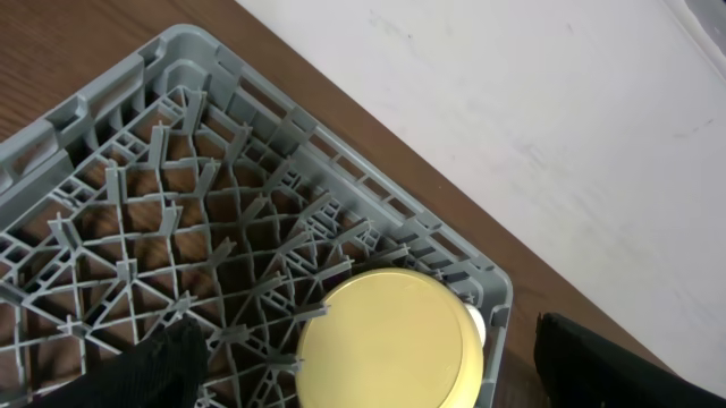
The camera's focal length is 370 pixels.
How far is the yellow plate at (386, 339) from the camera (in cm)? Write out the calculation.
Actual span ≈ 17.8 cm
Edge pixels: (300, 337), (483, 337)
Apparent span = 483 - 300 = 183 px
Distance = focal length * actual span / apparent span = 370 * 17.8 / 183 = 36.0 cm
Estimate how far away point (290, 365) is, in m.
0.36
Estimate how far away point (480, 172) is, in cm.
59.4
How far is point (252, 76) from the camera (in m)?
0.39
